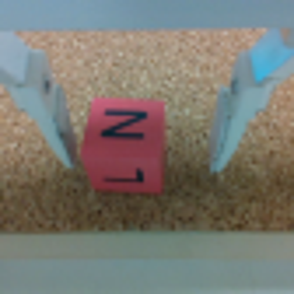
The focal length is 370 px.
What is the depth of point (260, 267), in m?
0.21
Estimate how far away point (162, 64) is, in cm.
23.0
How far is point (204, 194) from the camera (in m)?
0.18
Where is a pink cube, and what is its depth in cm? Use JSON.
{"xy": [124, 148], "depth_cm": 15.4}
